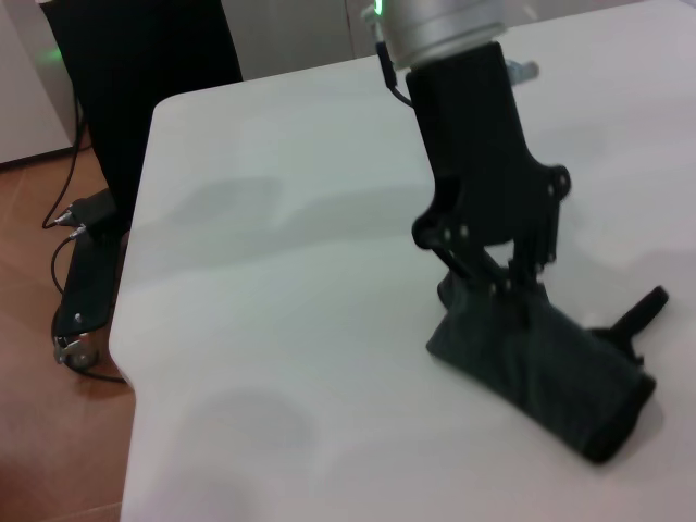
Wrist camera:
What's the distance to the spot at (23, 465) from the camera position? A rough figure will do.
roughly 141 cm
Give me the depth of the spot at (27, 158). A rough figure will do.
roughly 240 cm
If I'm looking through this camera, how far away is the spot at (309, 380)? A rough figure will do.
roughly 39 cm
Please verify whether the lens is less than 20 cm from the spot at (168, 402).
no
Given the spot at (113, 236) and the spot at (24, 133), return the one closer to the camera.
the spot at (113, 236)
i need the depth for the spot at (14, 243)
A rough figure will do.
roughly 204 cm
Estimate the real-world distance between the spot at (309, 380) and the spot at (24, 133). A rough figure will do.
roughly 231 cm
